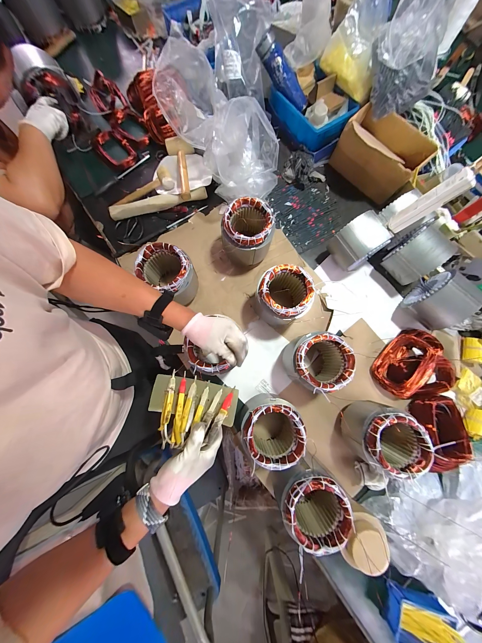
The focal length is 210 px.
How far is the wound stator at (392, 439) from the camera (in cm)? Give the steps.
Opposite edges: (340, 422), (434, 455)
Real span ≈ 26.4 cm
Apparent span = √((434 − 340)² + (455 − 422)²) = 100 px
Depth = focal length × real span ÷ apparent span = 210 × 26.4 ÷ 100 = 55.4 cm
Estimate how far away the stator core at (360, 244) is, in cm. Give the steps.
Opposite edges: (336, 262), (385, 223)
Real span ≈ 20.4 cm
Apparent span = √((385 − 336)² + (262 − 223)²) = 63 px
Depth = focal length × real span ÷ apparent span = 210 × 20.4 ÷ 63 = 68.0 cm
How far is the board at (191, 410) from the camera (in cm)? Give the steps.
Opposite edges: (149, 408), (236, 408)
Real span ≈ 17.4 cm
Apparent span = 236 − 149 = 87 px
Depth = focal length × real span ÷ apparent span = 210 × 17.4 ÷ 87 = 42.0 cm
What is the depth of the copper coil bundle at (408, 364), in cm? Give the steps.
Opposite edges: (369, 372), (455, 373)
Real span ≈ 26.5 cm
Apparent span = √((455 − 369)² + (373 − 372)²) = 86 px
Depth = focal length × real span ÷ apparent span = 210 × 26.5 ÷ 86 = 64.7 cm
